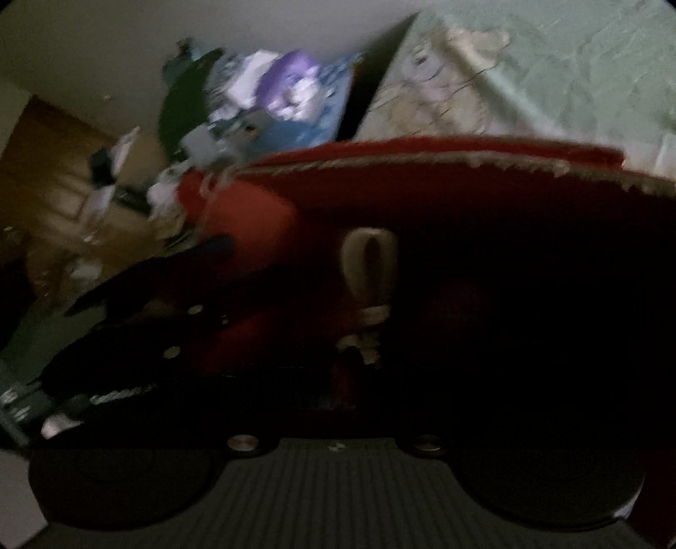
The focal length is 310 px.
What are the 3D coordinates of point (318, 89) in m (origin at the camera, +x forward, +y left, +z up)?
(0.450, 0.033, 0.300)

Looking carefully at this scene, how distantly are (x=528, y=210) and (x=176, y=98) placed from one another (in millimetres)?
670

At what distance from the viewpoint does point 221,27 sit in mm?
525

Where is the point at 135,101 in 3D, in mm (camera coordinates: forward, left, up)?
(1038, 909, 773)

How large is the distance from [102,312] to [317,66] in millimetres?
545

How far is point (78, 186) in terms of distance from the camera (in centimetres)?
165.7

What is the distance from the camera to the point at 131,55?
673 millimetres

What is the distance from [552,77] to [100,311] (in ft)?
1.31

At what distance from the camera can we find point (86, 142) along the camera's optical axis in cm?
161.8

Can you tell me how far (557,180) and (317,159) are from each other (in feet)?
0.35

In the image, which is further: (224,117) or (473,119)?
(224,117)

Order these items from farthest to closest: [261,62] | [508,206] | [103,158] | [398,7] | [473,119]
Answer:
[103,158] > [261,62] > [398,7] > [473,119] > [508,206]

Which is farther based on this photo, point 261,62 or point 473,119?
point 261,62

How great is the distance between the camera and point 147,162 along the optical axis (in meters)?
0.93

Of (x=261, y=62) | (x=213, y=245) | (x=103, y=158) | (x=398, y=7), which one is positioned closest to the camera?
(x=213, y=245)

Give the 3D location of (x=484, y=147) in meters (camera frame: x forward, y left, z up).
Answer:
(0.089, -0.047, 0.041)

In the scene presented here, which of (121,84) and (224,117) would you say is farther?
(121,84)

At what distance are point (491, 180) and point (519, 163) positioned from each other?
16mm

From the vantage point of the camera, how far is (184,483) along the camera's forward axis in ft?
0.15

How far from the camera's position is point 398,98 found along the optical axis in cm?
31.9

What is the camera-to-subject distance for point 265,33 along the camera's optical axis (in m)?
0.53

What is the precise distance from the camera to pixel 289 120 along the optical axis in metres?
0.43

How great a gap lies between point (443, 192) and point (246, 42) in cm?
72.7
